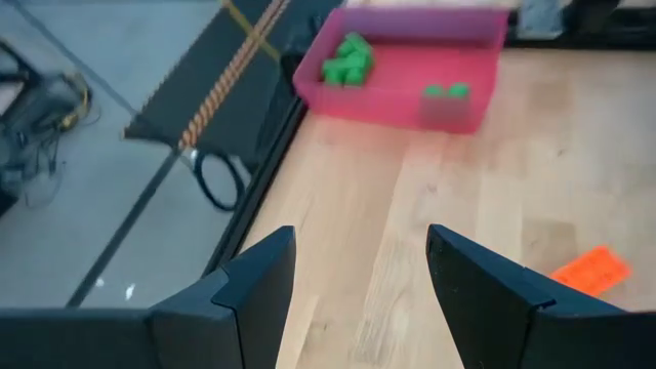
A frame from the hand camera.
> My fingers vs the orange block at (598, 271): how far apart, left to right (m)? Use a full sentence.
Seen from the wrist camera, the orange block at (598, 271) is offset from the fingertips by 0.225 m to the right.
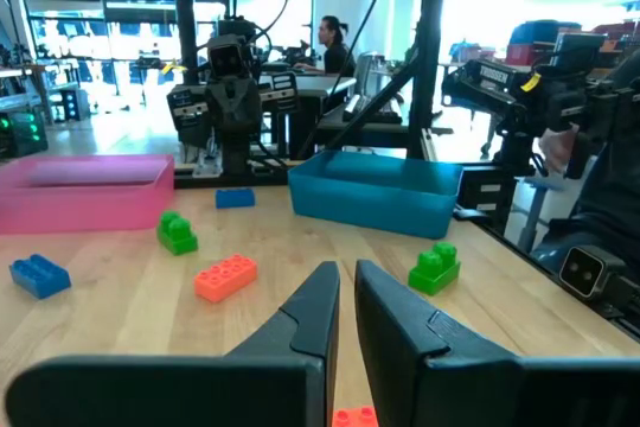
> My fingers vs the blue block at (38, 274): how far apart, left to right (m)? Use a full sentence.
Seen from the wrist camera, the blue block at (38, 274) is offset from the fingertips by 0.294 m to the left.
